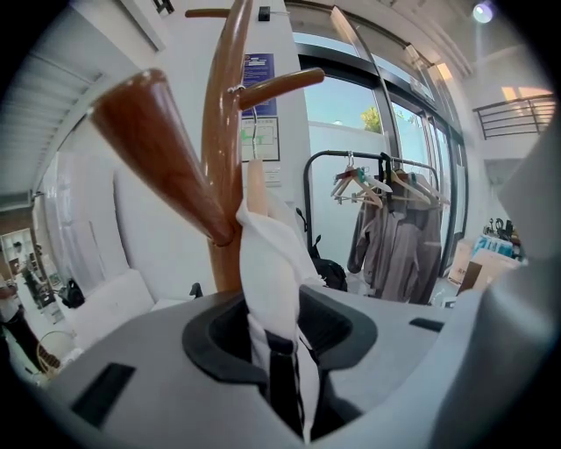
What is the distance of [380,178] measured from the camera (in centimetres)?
59.9

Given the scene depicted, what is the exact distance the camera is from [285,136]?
525 mm

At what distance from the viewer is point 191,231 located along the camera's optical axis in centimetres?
58.2

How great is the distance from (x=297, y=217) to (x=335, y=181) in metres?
0.331

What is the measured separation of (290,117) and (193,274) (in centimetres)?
92.5

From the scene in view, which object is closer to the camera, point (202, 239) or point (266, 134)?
point (266, 134)

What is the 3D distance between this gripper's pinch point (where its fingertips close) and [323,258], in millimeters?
982

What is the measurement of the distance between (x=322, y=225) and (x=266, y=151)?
0.655 meters

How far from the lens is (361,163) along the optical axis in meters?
0.887

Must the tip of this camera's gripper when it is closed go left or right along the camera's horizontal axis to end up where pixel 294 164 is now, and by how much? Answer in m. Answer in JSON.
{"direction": "right", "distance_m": 0.059}

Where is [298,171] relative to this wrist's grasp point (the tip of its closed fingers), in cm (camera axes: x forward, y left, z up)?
(44.9, -7.5, 27.8)

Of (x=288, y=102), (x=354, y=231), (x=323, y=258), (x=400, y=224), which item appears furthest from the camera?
(x=323, y=258)

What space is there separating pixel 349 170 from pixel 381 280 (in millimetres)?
737

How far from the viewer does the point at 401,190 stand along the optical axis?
53.9 cm

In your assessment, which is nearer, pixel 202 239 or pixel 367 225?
pixel 202 239

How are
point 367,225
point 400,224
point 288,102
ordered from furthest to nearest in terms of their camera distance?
point 367,225 > point 400,224 > point 288,102

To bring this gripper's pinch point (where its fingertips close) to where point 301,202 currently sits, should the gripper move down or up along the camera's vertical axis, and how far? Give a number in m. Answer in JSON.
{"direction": "up", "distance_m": 0.144}

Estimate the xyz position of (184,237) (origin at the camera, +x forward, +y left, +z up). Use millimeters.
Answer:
(580, 476, -75)

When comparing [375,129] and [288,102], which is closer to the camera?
[288,102]

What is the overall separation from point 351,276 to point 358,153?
1399 millimetres

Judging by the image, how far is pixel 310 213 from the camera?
22.98 inches

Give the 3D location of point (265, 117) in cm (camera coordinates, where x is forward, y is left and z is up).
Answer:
(49.6, 6.4, 46.8)

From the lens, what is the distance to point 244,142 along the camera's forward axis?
510 millimetres

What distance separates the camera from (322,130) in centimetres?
88.6

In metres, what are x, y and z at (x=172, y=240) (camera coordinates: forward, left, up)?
(0.571, 0.553, -0.095)

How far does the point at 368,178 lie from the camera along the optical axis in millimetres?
445

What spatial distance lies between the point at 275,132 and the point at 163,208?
0.649m
